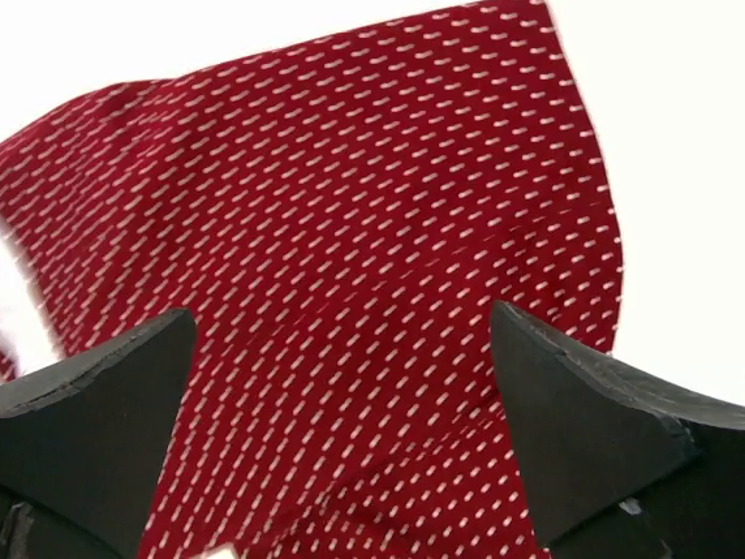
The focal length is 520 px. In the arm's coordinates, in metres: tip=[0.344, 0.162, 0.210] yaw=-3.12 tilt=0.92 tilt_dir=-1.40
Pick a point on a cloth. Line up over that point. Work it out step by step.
Cloth: at (339, 194)
Going straight down, the gripper lands at: (404, 289)
Gap right in the image ≈ -0.038 m
Gap up in the image ≈ 0.058 m
Image right, in the arm's axes = (cos(yaw), sin(yaw)) = (cos(-3.12), sin(-3.12)) = (-1.000, -0.022)
Image up, in the arm's axes = (-sin(yaw), cos(yaw)) = (0.022, -1.000)
Move = gap right × image right + gap up × image up = -0.038 × (-1.000, -0.022) + 0.058 × (0.022, -1.000) = (0.039, -0.057) m
Target = tip + move = (0.344, 0.162) + (0.039, -0.057) = (0.383, 0.105) m
Distance to move = √(0.039² + (-0.057)²) = 0.069 m
Lined up already (within 0.02 m)? 0.069 ≥ 0.02, so no
